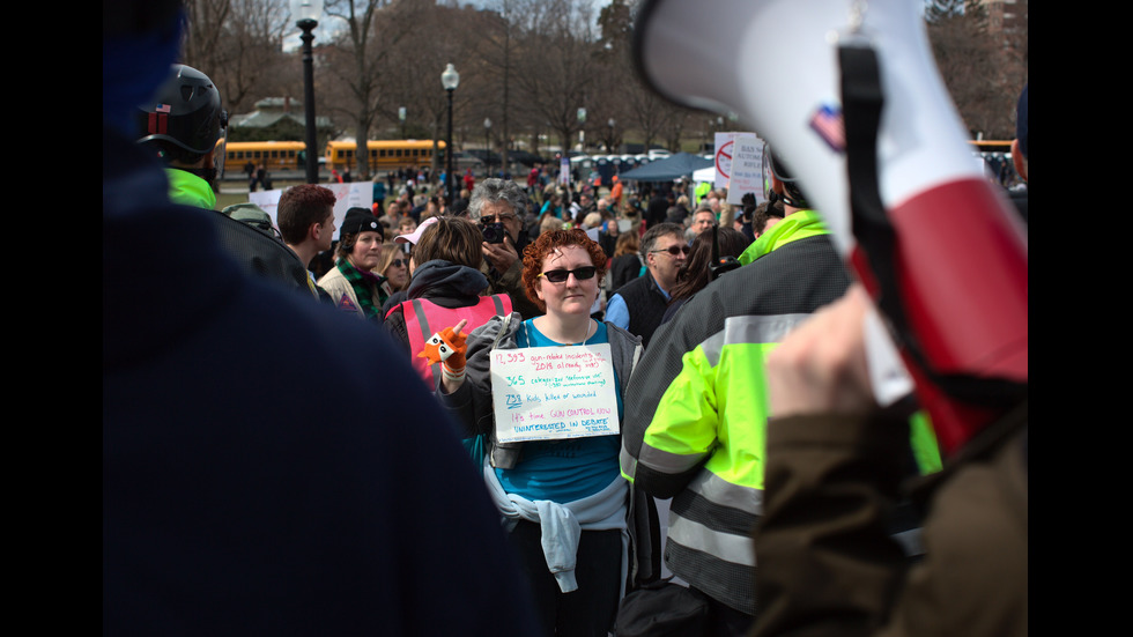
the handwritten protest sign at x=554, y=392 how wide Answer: 1.1 feet
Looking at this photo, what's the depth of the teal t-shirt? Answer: 12.7 feet
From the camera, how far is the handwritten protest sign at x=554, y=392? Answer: 12.6 feet
